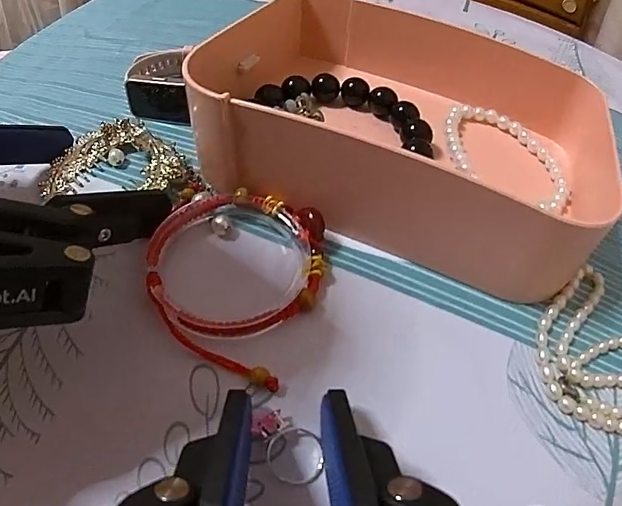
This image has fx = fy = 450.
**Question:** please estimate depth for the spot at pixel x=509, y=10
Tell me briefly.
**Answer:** Estimated at 775 mm.

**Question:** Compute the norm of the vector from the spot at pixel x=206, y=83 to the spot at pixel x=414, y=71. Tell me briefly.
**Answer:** About 120 mm.

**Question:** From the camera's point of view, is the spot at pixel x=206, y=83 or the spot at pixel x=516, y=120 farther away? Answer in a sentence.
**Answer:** It would be the spot at pixel x=516, y=120.

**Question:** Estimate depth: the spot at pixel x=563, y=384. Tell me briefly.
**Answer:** Depth: 132 mm.

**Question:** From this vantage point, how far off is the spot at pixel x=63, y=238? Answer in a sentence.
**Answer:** The depth is 115 mm.

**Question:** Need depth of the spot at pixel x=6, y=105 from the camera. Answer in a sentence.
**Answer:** It's roughly 234 mm from the lens.

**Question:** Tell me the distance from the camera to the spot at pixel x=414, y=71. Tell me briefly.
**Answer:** About 233 mm from the camera.

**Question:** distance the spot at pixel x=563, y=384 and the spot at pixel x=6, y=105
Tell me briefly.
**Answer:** About 339 mm, straight-line.

